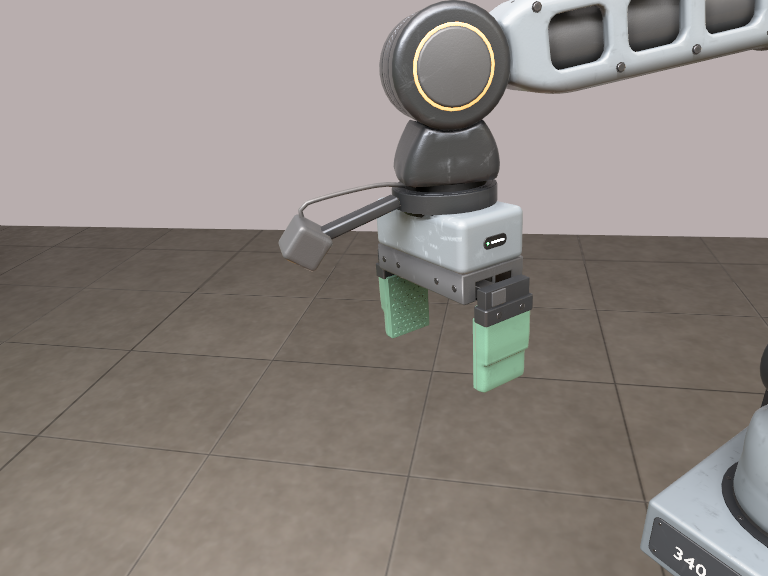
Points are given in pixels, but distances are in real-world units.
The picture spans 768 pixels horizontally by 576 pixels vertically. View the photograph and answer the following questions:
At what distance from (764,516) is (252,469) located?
1638 mm

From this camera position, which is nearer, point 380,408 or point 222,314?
point 380,408

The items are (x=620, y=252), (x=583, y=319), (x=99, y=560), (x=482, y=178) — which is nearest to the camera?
(x=482, y=178)

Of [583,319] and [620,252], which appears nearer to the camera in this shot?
[583,319]

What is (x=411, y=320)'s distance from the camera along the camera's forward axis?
456 millimetres

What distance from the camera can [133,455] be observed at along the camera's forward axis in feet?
6.63

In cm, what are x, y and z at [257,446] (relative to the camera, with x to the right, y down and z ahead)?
(-45.4, 56.9, 202.2)

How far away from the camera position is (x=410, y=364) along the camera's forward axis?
2.42 m

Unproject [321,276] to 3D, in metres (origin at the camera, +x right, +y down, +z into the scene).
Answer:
(-0.364, -0.067, 3.283)

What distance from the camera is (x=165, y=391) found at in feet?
7.74

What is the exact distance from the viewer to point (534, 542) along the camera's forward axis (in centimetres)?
159.4

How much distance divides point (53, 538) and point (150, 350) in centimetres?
106.2

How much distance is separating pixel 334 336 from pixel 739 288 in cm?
204.8

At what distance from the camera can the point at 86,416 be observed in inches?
88.20

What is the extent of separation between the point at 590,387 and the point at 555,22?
2078 mm

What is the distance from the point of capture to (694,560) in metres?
0.59

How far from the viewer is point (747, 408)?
6.688ft

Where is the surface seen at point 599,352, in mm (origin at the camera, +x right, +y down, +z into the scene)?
(924, 277, 2414)

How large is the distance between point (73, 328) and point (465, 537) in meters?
2.30

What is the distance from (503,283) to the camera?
350 millimetres

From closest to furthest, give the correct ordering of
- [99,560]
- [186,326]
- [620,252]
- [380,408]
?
[99,560] → [380,408] → [186,326] → [620,252]

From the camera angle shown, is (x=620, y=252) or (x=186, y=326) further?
(x=620, y=252)

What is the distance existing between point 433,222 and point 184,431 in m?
2.02
